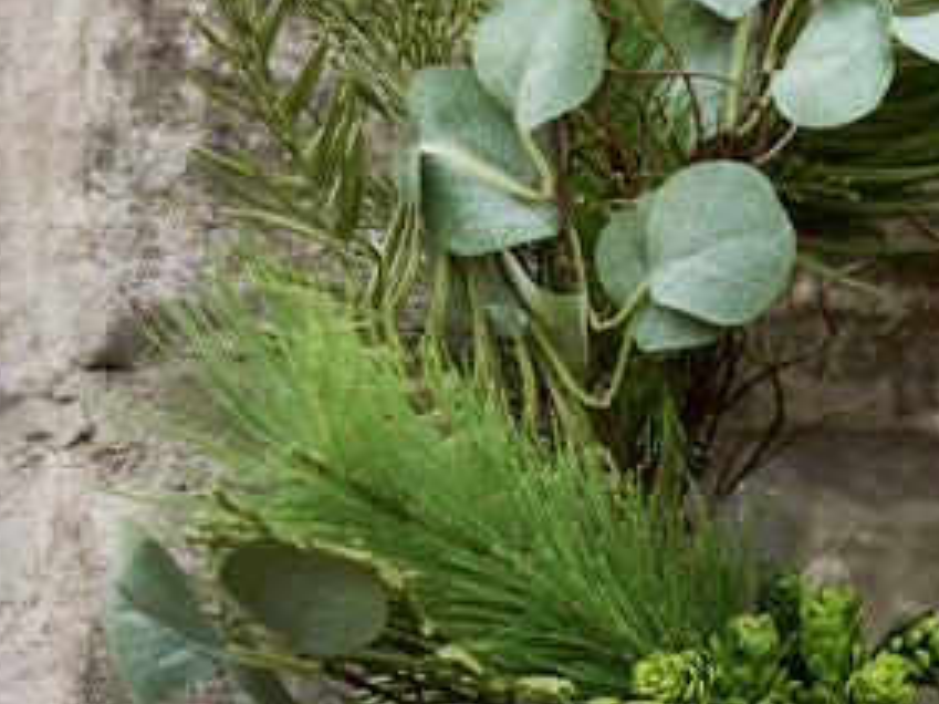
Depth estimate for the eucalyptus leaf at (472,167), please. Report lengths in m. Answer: 1.166m.
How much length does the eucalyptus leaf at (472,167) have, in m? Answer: 0.053m.
